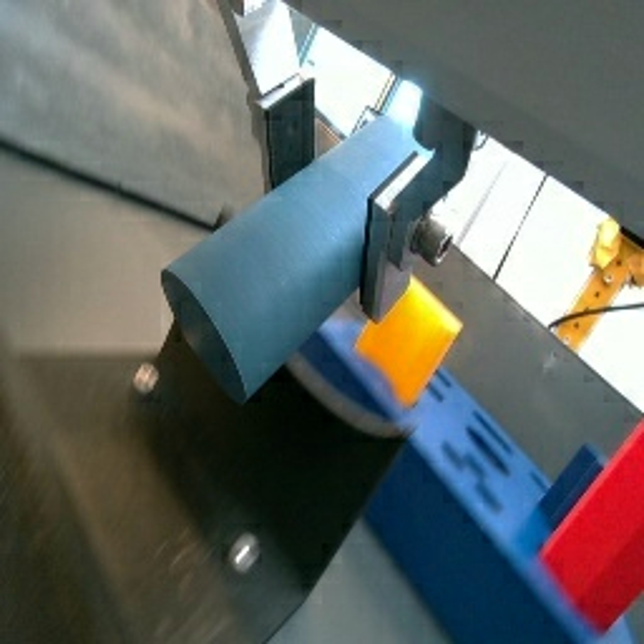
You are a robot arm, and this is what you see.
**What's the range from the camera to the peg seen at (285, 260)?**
10.9cm

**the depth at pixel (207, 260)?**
10.8cm

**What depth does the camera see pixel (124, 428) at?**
15.9cm

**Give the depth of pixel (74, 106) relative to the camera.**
30.3cm

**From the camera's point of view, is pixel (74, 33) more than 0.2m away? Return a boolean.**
True

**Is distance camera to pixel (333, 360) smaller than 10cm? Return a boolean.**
False

